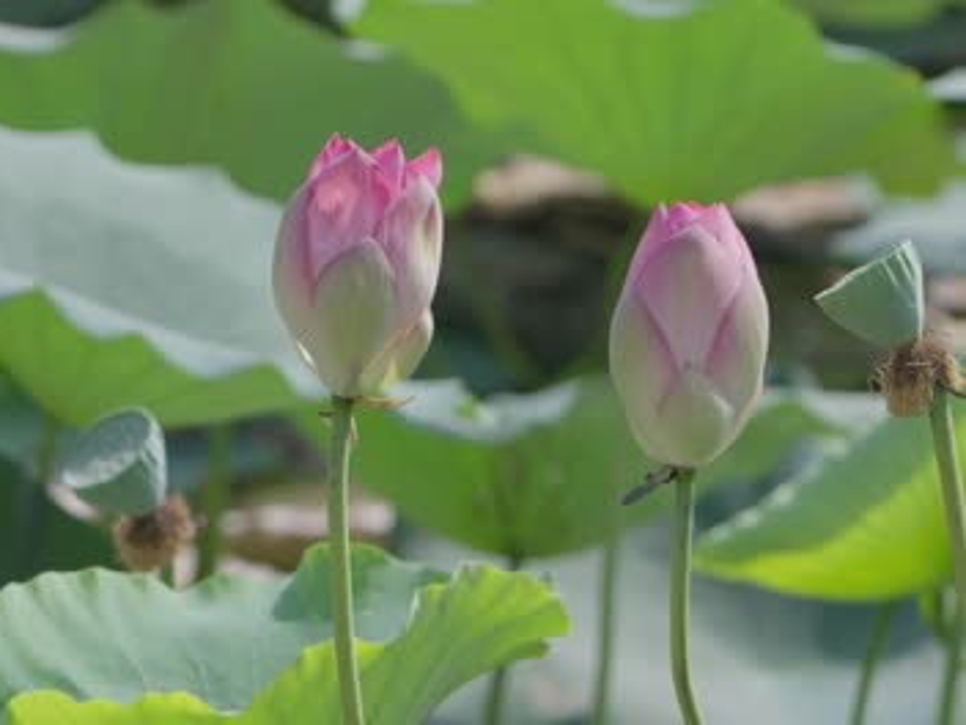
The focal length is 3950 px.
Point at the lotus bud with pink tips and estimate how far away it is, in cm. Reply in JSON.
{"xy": [360, 265], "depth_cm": 157.1}
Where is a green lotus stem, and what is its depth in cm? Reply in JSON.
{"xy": [215, 501], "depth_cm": 267.8}
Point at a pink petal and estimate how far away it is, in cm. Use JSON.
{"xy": [413, 245], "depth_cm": 158.6}
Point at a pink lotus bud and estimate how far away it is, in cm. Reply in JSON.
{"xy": [690, 336], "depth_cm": 157.3}
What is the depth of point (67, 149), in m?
2.692
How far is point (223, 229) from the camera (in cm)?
267.0
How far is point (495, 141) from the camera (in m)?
3.108
